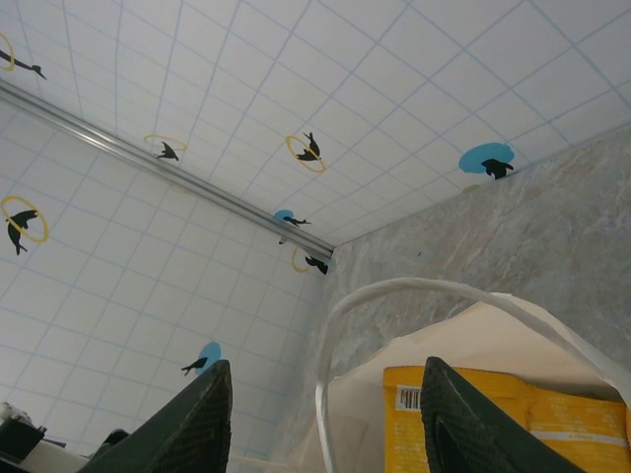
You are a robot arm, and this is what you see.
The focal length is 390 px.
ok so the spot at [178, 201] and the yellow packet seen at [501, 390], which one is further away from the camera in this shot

spot at [178, 201]

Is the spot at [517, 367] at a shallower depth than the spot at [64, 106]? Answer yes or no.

yes

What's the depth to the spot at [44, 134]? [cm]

84.7

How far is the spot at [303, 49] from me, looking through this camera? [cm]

51.8

